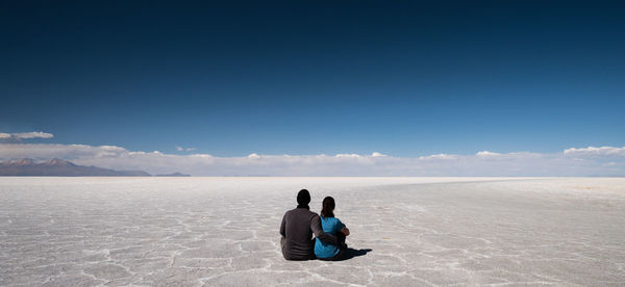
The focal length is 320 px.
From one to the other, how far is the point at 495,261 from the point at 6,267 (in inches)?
269

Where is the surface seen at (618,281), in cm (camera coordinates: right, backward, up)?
(374, -397, -169)

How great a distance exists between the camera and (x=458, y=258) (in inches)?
194

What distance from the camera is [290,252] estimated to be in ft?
15.2

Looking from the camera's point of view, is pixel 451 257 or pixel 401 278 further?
pixel 451 257

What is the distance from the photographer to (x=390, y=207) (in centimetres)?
1194

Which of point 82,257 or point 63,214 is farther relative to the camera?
point 63,214

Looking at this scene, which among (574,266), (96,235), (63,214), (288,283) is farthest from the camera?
(63,214)

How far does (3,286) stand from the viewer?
372cm

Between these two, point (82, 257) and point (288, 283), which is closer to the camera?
point (288, 283)

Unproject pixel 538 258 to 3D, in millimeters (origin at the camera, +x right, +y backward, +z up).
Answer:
(3444, -4957, -1758)

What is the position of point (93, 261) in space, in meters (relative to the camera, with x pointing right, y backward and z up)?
(-3.19, -4.73, -1.72)

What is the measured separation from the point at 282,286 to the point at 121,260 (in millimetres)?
2710

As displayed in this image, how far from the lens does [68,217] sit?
8.80 metres

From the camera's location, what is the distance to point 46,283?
3811mm

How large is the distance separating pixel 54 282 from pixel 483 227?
8.16 metres

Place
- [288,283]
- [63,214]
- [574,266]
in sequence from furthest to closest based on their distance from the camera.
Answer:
1. [63,214]
2. [574,266]
3. [288,283]

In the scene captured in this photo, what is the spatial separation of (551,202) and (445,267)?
44.1ft

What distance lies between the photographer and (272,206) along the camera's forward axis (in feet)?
40.1

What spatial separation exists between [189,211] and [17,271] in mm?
6350

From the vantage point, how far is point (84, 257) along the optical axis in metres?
4.94

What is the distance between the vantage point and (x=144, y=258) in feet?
16.1

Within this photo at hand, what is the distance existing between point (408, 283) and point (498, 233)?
4235 mm
